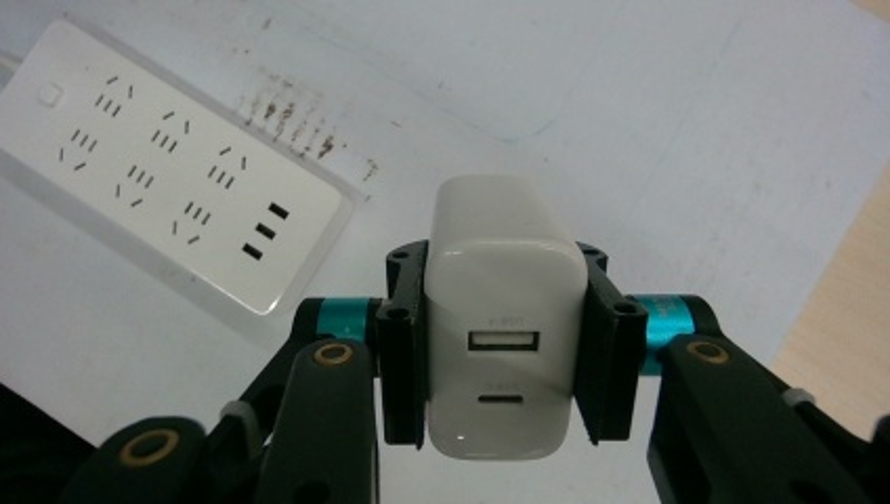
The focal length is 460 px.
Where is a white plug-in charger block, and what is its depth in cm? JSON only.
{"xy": [504, 282], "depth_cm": 8.6}
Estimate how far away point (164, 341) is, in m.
0.294
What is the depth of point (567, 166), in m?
0.295
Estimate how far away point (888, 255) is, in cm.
28.8
